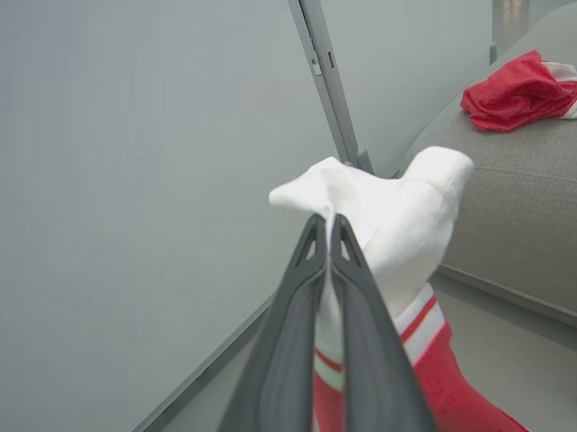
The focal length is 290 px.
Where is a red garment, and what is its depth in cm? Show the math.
Pixel: (523, 95)
Opposite edges: (522, 55), (535, 121)
Apparent size = √((535 - 522)² + (121 - 55)²) = 67 px
Physical size ≈ 10.0 cm
Distance from the camera = focal length · physical size / apparent size = 290 · 10.0 / 67 = 43.3 cm
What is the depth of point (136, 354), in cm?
55.5
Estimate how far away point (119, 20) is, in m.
0.401
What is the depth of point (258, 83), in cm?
58.1
